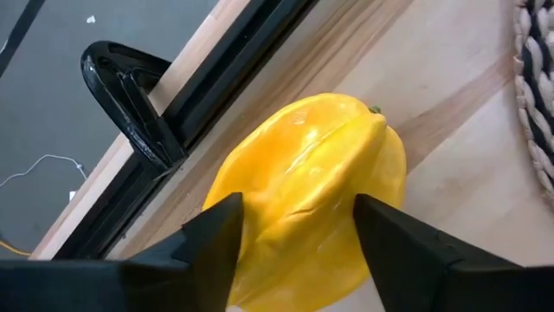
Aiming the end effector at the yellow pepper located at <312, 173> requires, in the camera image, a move up.
